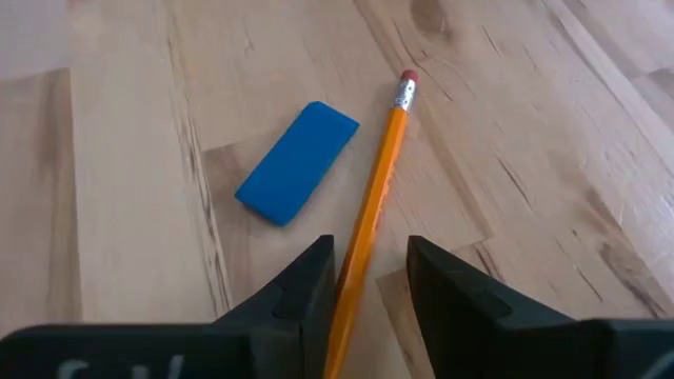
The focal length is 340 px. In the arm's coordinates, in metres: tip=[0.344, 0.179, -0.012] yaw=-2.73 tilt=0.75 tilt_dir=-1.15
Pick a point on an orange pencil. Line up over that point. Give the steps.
Orange pencil: pixel (374, 195)
Where the gripper would land: (376, 247)
Error right in the image: about 0.000 m
Error up in the image: about 0.017 m
Image right, in the arm's axes = (cos(yaw), sin(yaw)) = (cos(-2.73), sin(-2.73)) = (-0.916, -0.400)
Image up, in the arm's axes = (-sin(yaw), cos(yaw)) = (0.400, -0.916)
Move = error right * image right + error up * image up = 0.000 * (-0.916, -0.400) + 0.017 * (0.400, -0.916) = (0.007, -0.016) m
Goal = tip + move = (0.344, 0.179) + (0.007, -0.016) = (0.351, 0.163) m
Distance to move = sqrt(0.007^2 + (-0.016)^2) = 0.017 m
Lined up to begin with (within 0.02 m)? 0.017 < 0.02, so yes
